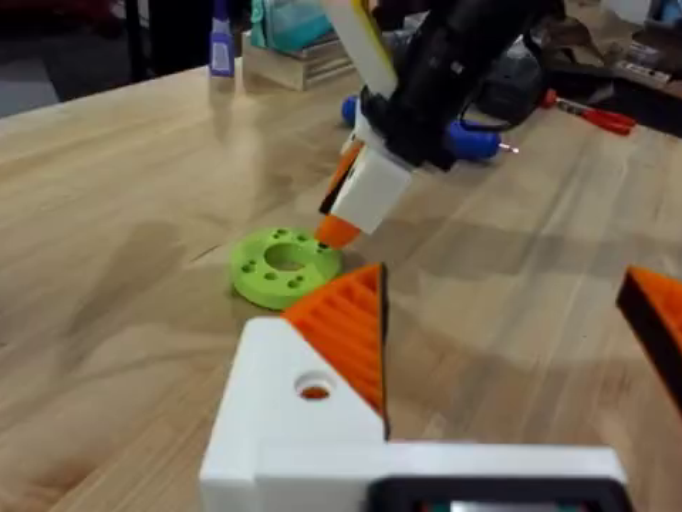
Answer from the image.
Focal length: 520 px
**How much extra depth does the spot at pixel (573, 101) have over the spot at pixel (449, 386) (metres)?**
0.588 m.

**If you measured from the camera, how much farther would the spot at pixel (659, 204) be than the spot at pixel (230, 470) (metres)?**
0.520 m.

**At what distance from the camera does the spot at pixel (338, 54) appear (metres)?**
0.834 m.

**What distance is the spot at pixel (286, 295) from the camera at (metres)?**
0.385 m.

**camera to the spot at pixel (270, 270) distance pls
Answer in metres.**
0.405 m.

**Taking depth into account, what's the distance between the spot at pixel (449, 386) and the spot at pixel (573, 101) (metres)?**
0.789 m.

